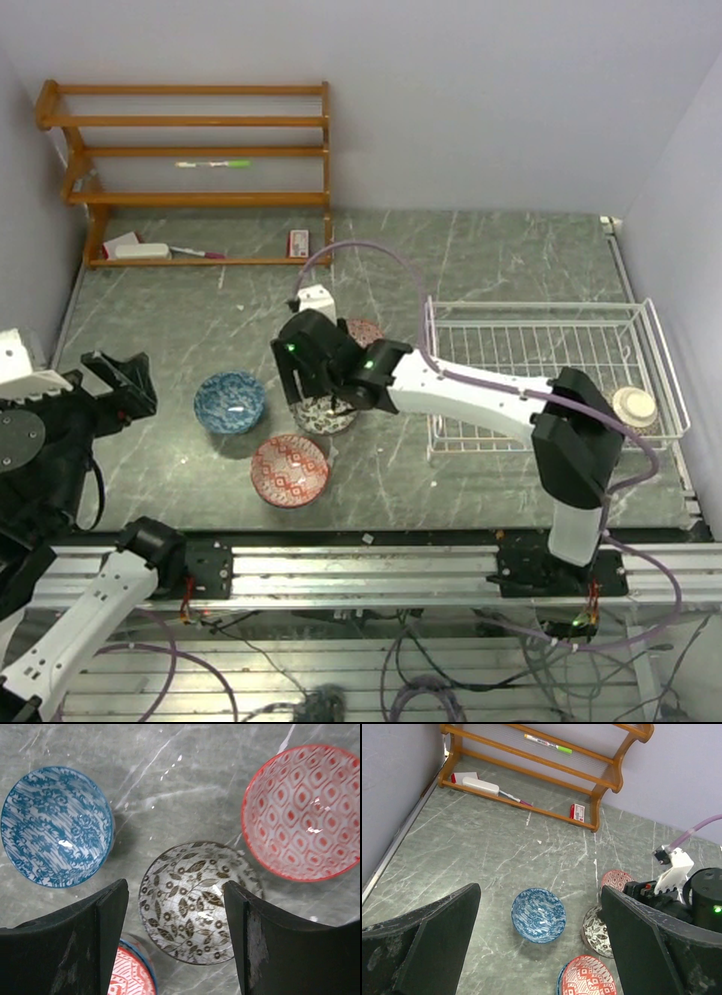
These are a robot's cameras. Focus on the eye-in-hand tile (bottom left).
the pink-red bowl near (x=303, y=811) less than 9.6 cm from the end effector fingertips No.
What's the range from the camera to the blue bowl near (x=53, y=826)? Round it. Approx. 26 cm.
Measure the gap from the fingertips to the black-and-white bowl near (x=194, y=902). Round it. Approx. 11 cm.
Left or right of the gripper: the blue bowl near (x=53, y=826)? Left.
